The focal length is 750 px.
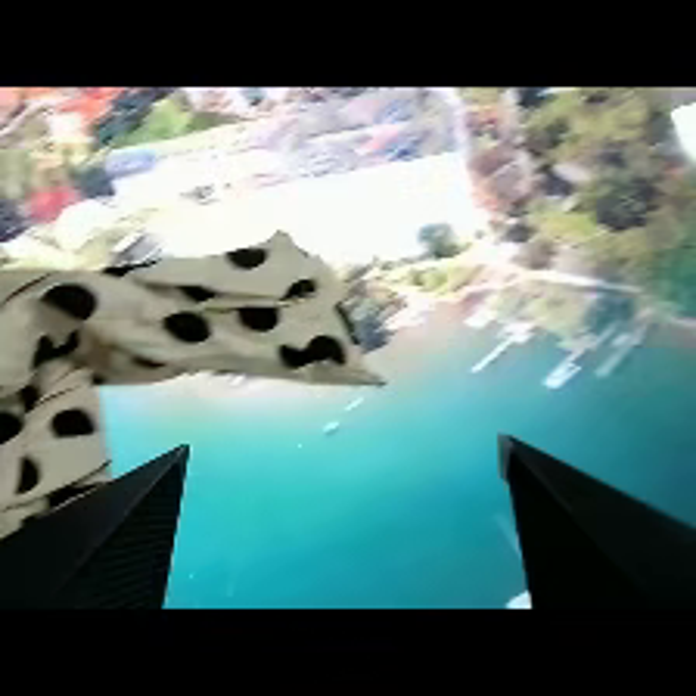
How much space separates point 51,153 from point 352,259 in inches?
7.05

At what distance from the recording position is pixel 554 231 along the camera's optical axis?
0.45m

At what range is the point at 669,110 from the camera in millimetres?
477

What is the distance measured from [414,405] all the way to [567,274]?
124 millimetres

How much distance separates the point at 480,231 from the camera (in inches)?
17.52

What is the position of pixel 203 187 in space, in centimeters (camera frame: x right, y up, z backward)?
(-6.9, 9.8, -42.7)

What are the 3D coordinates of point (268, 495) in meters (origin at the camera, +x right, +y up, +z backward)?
(-0.030, -0.074, -0.404)

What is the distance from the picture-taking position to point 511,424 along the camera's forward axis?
1.405ft

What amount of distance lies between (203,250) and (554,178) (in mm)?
218

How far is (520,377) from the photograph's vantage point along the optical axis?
1.423 feet

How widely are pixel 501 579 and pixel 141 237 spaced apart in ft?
0.90

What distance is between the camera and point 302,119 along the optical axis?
0.44 m

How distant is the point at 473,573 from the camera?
408 mm

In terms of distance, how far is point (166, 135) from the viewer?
429mm

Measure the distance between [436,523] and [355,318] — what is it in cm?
12.3

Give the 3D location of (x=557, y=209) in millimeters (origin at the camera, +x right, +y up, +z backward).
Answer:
(142, 91, -454)

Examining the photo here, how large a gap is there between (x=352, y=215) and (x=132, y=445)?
0.18 m

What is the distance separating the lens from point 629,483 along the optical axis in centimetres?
43.1
